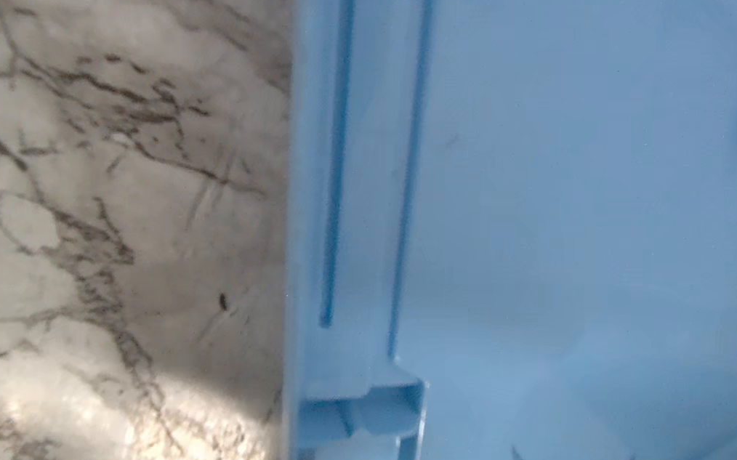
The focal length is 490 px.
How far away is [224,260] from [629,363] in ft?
0.304

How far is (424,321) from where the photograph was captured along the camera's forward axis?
0.107m

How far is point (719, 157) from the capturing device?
10.9 cm

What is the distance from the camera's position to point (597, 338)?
0.117 m

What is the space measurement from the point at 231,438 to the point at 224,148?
0.196 ft

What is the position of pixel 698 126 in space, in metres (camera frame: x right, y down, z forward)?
(0.060, -0.019, 0.105)

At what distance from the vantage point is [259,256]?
0.094m

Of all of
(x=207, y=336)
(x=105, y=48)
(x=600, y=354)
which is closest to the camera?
(x=105, y=48)

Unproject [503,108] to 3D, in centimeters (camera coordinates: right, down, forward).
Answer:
(2.3, -2.1, 9.4)

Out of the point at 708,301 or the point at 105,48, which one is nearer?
the point at 105,48

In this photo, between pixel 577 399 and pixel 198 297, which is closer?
pixel 198 297

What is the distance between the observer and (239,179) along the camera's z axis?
8.8 cm

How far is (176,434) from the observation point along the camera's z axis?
0.326 feet

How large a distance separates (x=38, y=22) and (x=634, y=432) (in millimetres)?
151

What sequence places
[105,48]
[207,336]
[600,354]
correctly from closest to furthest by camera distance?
[105,48], [207,336], [600,354]

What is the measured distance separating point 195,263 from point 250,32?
0.136 ft

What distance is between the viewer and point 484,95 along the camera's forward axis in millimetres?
92

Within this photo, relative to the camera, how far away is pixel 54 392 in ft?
0.290

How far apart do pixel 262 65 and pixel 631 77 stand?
0.217ft

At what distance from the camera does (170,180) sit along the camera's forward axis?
0.276 ft

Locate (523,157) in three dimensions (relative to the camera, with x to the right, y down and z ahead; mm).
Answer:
(28, -13, 98)
